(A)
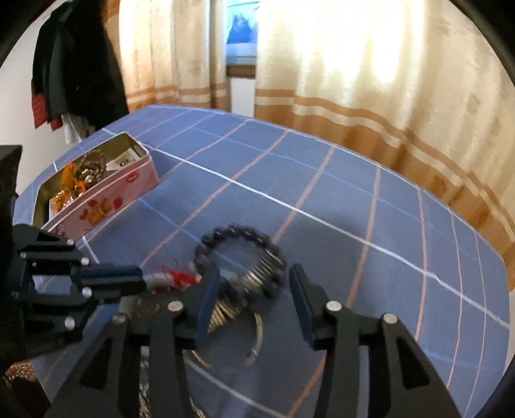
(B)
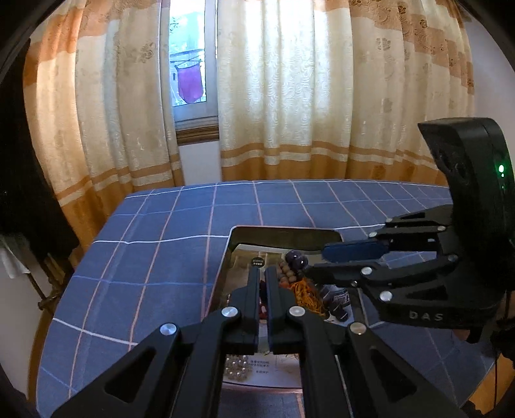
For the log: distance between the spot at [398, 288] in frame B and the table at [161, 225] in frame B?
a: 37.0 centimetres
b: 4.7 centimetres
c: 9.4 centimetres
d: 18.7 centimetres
a
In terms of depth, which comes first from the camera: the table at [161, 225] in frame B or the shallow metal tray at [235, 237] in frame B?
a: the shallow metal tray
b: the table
a
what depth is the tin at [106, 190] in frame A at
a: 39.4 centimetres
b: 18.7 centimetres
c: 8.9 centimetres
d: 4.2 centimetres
b
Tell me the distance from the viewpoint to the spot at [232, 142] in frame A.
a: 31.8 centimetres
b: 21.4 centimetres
a
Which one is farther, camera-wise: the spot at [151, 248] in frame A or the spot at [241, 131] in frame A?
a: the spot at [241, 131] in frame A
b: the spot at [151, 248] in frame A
a
